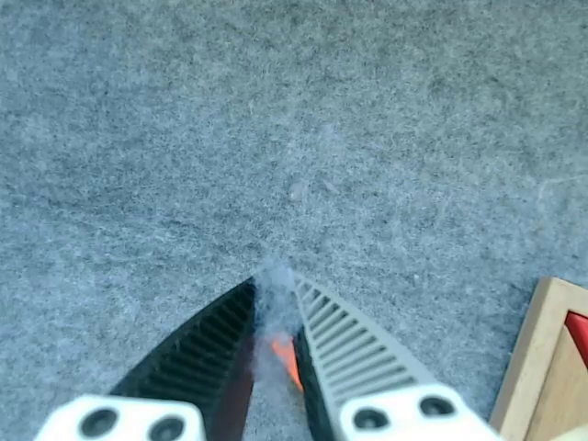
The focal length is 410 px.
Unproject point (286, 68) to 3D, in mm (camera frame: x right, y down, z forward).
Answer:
(-3, -62, 171)

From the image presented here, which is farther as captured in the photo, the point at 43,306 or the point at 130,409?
the point at 43,306

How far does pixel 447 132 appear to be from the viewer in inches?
6.65

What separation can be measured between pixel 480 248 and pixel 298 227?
7.2 centimetres

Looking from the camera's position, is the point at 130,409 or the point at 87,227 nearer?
the point at 130,409

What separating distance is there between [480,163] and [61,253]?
0.170 m

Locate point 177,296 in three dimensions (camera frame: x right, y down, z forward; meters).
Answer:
(-0.045, 0.029, 0.161)

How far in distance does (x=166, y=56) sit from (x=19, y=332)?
12.3 centimetres

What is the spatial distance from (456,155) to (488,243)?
3.7cm

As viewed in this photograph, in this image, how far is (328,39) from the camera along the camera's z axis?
0.172m

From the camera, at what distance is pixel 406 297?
6.40 inches

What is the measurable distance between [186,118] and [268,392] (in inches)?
4.41

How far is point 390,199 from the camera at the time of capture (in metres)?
0.166

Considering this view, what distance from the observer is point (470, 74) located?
6.75 inches

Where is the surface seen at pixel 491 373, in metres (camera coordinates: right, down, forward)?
(0.076, 0.059, 0.160)

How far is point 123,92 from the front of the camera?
168 mm

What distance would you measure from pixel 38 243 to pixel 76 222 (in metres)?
0.017

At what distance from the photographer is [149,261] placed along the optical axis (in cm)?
16.3

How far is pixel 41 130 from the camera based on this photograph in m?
0.166

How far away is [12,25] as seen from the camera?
0.559 ft
